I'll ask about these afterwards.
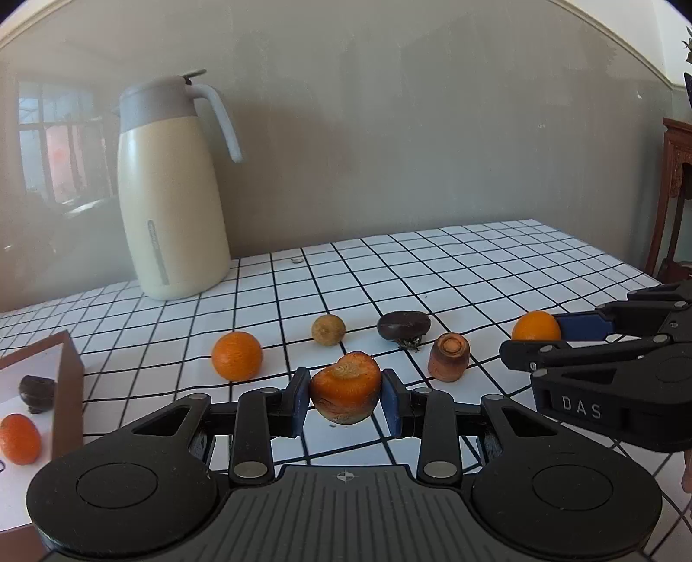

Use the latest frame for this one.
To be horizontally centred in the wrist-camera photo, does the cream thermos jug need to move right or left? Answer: Right
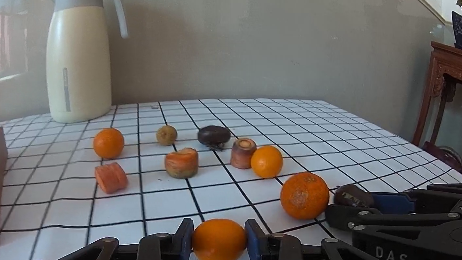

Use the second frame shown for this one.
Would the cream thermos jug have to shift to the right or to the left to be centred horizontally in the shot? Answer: Right
